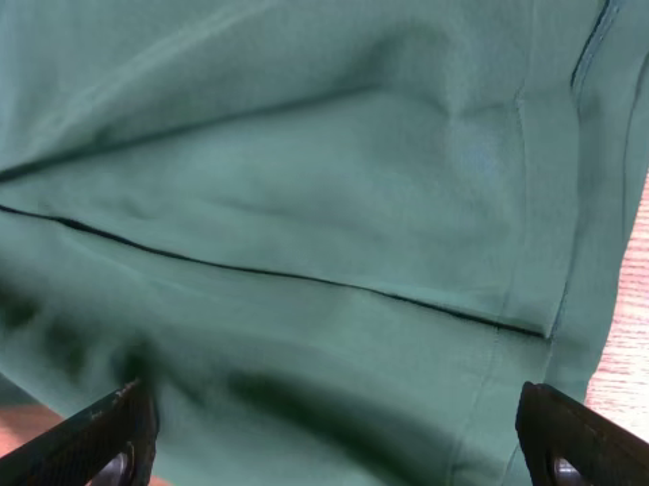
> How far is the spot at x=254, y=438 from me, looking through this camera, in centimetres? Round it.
22 centimetres.
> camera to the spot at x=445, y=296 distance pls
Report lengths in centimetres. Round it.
18 centimetres.
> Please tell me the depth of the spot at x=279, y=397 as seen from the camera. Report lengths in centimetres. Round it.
22 centimetres.
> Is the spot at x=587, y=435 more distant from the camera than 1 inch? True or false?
True.
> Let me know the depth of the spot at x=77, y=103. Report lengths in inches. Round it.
8 inches.
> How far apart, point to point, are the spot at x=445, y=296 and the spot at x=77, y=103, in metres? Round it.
0.18 metres.
